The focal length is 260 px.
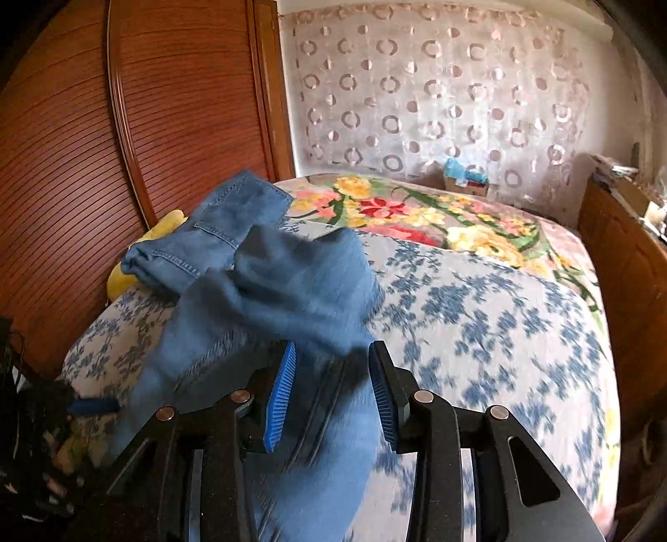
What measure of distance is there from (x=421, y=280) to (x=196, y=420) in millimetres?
290

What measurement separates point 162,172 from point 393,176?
168.2cm

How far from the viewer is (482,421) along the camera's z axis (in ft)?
0.217

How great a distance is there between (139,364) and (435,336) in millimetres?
343

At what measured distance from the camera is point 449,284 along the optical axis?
0.982ft

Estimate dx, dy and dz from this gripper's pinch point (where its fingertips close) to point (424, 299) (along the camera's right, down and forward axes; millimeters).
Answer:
(102, -21, 156)

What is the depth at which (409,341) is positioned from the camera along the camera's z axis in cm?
24.6

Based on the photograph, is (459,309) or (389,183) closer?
(459,309)

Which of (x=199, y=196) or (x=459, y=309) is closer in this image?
(x=459, y=309)

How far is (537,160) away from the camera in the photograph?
4.085 ft

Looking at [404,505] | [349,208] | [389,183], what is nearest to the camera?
[404,505]

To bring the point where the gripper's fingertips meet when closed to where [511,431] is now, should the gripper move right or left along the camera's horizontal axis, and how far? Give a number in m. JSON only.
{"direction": "right", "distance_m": 0.053}

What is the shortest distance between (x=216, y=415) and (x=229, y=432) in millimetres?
10

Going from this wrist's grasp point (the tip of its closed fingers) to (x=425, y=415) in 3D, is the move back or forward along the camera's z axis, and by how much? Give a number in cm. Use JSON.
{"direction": "back", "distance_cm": 5.8}

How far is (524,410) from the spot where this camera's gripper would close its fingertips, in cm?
18.8

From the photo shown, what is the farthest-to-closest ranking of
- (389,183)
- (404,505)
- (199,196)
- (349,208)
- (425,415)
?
(389,183), (349,208), (199,196), (404,505), (425,415)

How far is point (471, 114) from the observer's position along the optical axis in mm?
1325

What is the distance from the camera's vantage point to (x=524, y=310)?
25.5 centimetres

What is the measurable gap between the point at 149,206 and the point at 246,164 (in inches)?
20.76

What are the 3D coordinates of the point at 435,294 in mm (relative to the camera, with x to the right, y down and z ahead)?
(119, 9, 290)

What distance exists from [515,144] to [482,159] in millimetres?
294

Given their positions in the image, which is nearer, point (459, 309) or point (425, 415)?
point (425, 415)

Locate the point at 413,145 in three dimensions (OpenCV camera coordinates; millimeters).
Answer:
(591, -1049, 1681)

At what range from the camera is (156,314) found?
0.996 feet

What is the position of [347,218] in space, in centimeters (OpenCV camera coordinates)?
(5.4, -27.8, 105.1)

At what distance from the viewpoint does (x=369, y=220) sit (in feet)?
3.404

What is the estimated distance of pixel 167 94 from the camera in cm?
58.1
